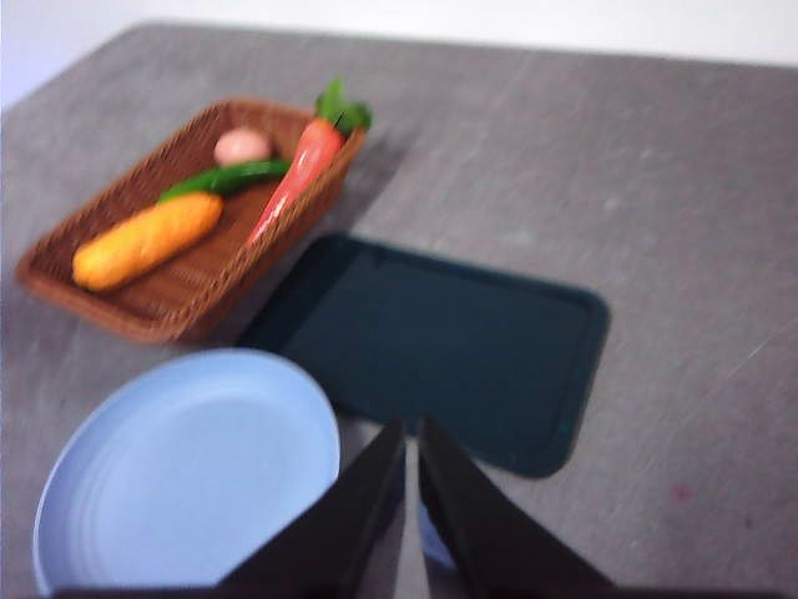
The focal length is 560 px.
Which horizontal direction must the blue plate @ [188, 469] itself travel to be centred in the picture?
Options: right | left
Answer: right
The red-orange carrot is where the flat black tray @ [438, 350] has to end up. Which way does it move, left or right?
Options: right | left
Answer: left
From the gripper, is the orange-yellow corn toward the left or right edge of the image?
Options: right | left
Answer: left
